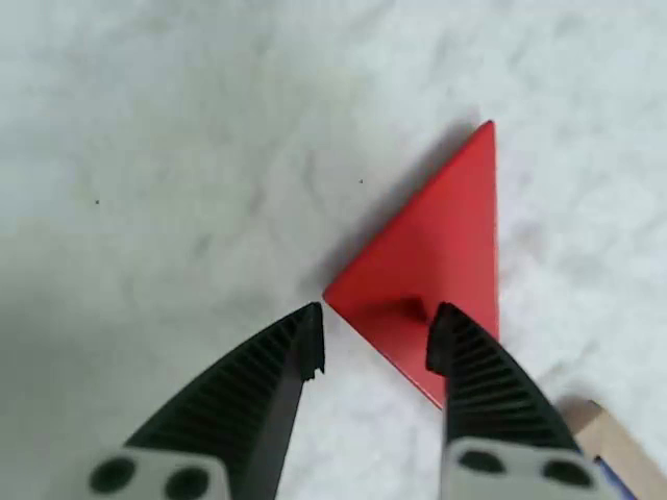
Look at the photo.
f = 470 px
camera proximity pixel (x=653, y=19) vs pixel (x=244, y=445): pixel (x=244, y=445)
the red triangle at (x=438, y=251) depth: 0.14 m
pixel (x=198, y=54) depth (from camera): 0.14 m
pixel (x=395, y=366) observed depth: 0.15 m
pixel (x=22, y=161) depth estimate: 0.14 m
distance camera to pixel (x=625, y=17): 0.15 m
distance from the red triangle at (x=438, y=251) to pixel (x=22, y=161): 0.13 m
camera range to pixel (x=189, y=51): 0.14 m
